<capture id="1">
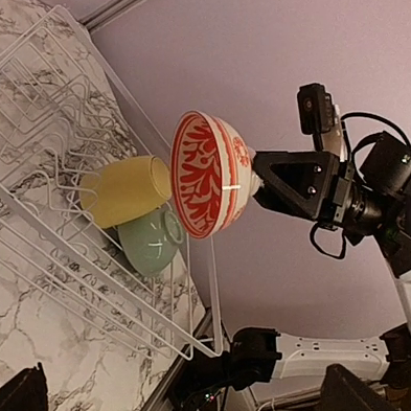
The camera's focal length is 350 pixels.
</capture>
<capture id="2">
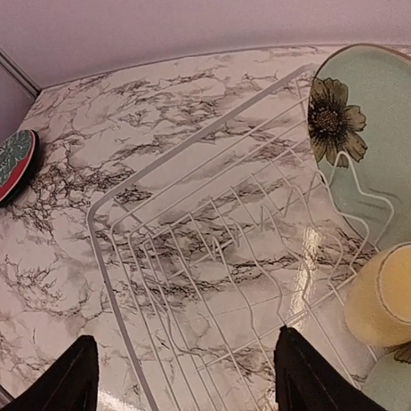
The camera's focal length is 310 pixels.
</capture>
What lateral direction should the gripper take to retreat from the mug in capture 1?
right
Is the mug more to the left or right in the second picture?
right
